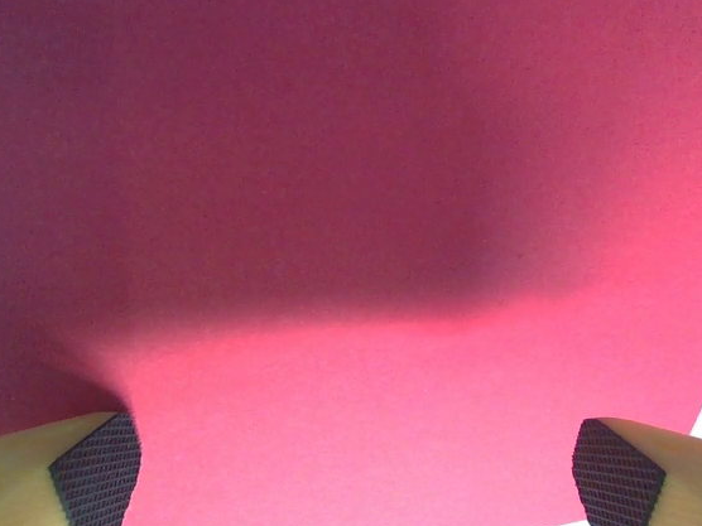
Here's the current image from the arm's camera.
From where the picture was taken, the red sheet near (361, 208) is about 0.091 m away.
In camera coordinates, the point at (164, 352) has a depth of 0.090 m.
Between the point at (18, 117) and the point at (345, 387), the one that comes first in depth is the point at (18, 117).
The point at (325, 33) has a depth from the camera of 0.077 m.
